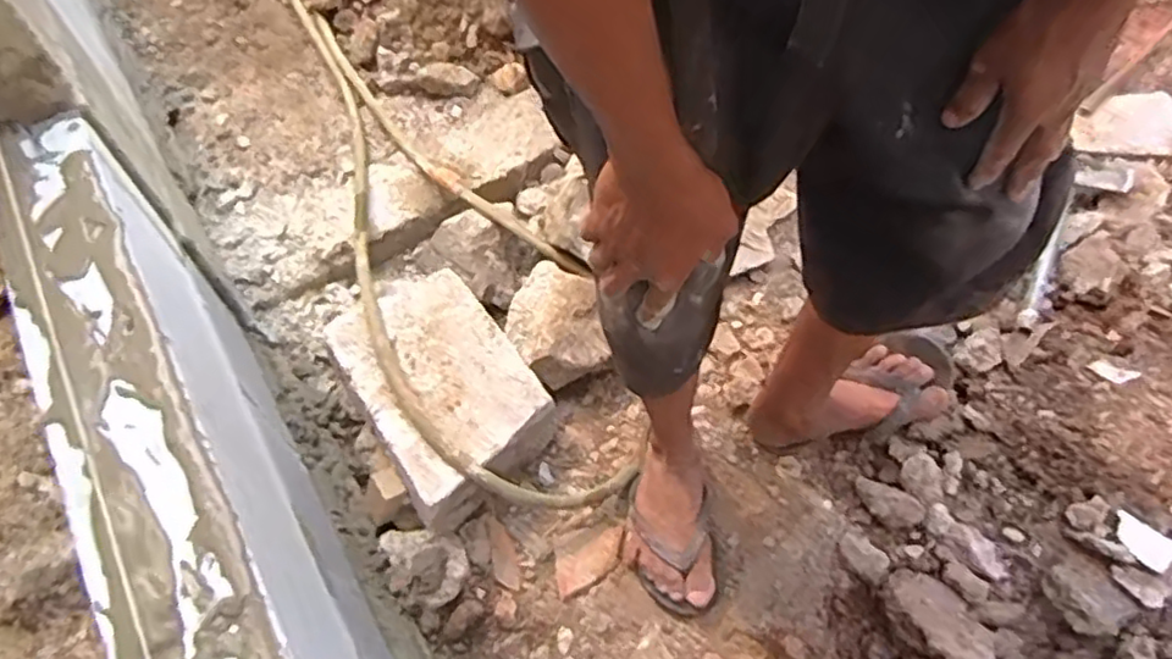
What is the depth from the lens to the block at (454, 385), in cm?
102.4
